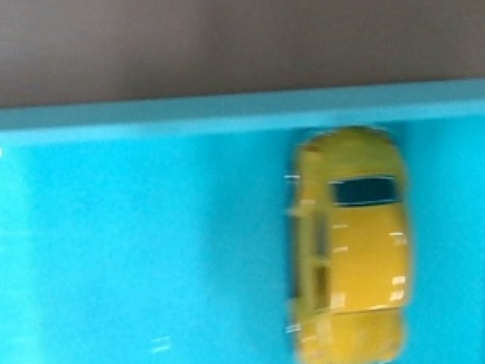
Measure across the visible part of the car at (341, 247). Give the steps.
Real span ≈ 4.4 cm
Endpoints: (293, 248), (412, 246)
Span in the image = √((412 − 293)² + (248 − 246)²) = 119 px
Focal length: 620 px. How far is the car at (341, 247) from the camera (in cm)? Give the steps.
Depth = focal length × real span ÷ span in the image = 620 × 4.4 ÷ 119 = 22.9 cm
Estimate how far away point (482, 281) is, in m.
0.265
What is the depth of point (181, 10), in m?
0.238
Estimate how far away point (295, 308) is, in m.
0.251
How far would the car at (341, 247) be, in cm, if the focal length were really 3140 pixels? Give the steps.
Depth = focal length × real span ÷ span in the image = 3140 × 4.4 ÷ 119 = 116.1 cm
